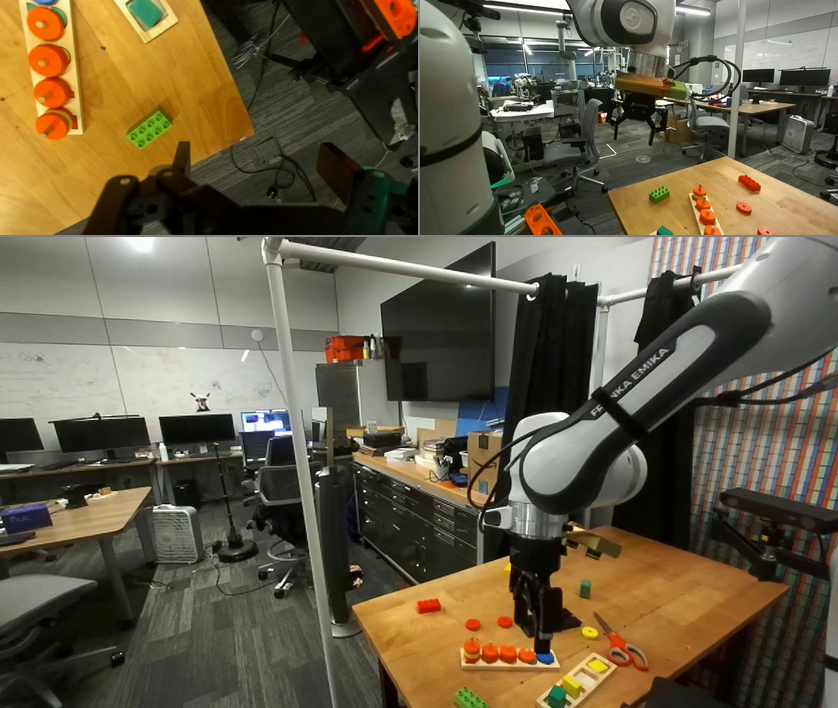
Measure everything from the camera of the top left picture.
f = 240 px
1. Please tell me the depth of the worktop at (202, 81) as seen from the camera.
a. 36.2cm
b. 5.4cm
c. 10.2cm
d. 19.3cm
a.
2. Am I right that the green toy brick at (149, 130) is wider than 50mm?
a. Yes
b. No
b.
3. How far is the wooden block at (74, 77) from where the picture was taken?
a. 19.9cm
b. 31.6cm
b.
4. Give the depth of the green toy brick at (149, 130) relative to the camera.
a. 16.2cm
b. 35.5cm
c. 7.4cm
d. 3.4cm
b.
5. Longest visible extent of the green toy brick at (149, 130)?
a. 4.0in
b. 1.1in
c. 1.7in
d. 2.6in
d.
